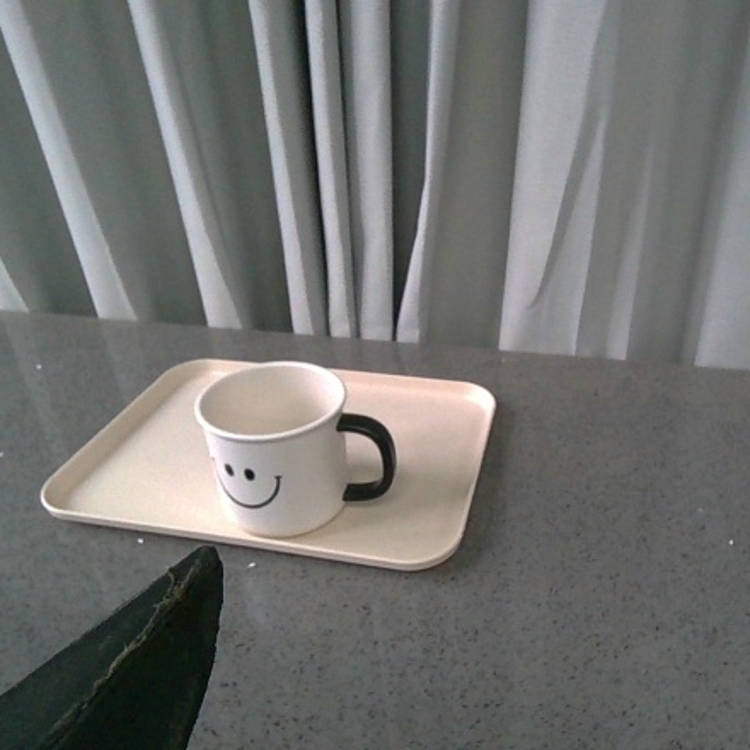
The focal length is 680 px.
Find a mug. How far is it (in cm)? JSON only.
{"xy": [271, 418], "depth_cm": 48.7}
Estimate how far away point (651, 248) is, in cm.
60.2
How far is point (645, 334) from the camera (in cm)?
65.9
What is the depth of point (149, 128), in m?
0.65
